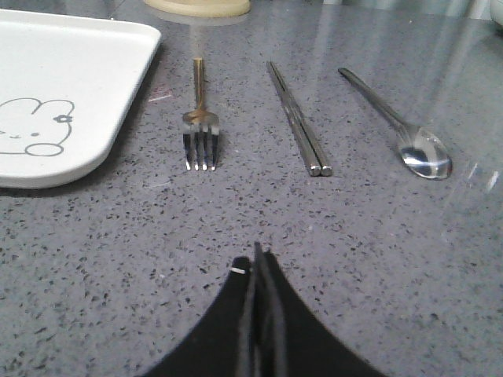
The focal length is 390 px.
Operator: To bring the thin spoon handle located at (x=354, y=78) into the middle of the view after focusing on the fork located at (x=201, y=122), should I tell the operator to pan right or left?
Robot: Right
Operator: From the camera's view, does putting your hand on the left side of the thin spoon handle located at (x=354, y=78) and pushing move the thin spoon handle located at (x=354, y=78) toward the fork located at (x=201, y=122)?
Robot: No
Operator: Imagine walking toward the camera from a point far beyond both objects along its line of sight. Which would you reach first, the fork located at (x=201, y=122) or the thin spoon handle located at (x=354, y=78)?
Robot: The thin spoon handle
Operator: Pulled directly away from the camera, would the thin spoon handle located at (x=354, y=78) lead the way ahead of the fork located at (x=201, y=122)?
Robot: Yes
